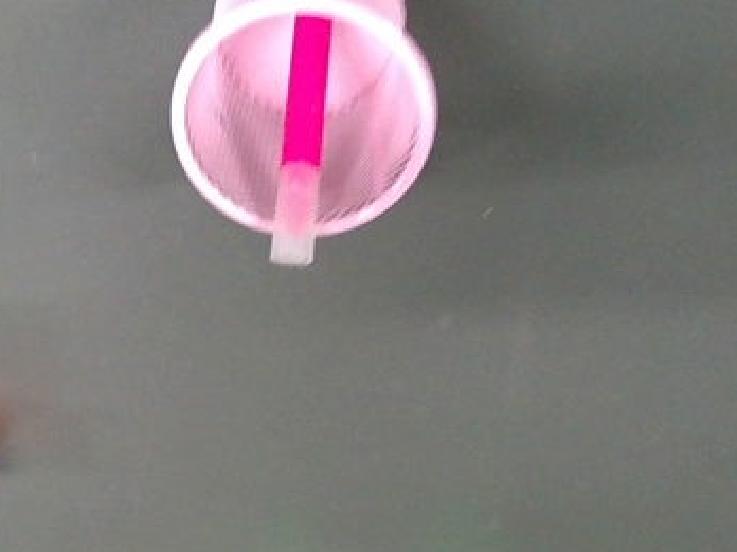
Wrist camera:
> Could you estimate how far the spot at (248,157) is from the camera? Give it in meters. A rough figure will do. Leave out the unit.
0.33
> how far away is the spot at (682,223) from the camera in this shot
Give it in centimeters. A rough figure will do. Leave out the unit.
43
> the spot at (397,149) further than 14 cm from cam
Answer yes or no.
yes
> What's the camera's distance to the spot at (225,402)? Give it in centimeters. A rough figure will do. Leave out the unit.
49
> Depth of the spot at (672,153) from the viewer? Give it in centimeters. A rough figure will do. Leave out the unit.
40
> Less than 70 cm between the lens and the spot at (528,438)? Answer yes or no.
yes
